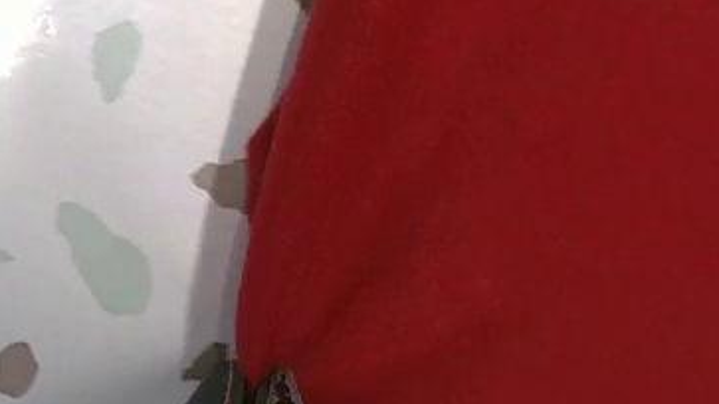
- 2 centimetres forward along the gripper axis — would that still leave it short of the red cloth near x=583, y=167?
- yep
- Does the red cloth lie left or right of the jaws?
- right
